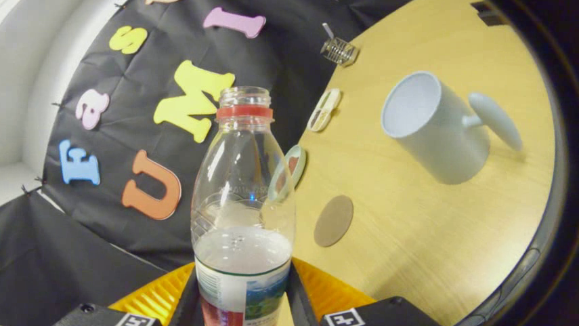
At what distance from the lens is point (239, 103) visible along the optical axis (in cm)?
10.8

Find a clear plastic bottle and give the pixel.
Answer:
(242,208)

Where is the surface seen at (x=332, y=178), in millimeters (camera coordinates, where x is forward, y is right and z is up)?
(474, 95, -37)

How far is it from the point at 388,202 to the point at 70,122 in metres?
1.456

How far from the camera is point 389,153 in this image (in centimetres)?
35.7

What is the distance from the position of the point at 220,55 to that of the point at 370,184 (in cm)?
86.7

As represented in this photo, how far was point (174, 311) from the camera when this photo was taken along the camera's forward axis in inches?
2.74

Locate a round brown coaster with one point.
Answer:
(333,220)

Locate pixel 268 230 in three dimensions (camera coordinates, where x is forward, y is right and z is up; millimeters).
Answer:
(103, -9, -37)

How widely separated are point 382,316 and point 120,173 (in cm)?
116.1

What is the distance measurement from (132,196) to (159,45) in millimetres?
876

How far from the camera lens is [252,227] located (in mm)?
100

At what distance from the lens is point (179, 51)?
0.812 meters

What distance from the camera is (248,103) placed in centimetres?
10.9

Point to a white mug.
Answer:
(433, 127)

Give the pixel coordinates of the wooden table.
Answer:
(430, 249)

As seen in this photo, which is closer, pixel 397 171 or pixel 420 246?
pixel 420 246

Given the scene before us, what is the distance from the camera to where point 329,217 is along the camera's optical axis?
40.6cm

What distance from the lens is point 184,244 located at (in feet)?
3.070

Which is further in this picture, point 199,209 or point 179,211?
point 179,211

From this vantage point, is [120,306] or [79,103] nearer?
[120,306]
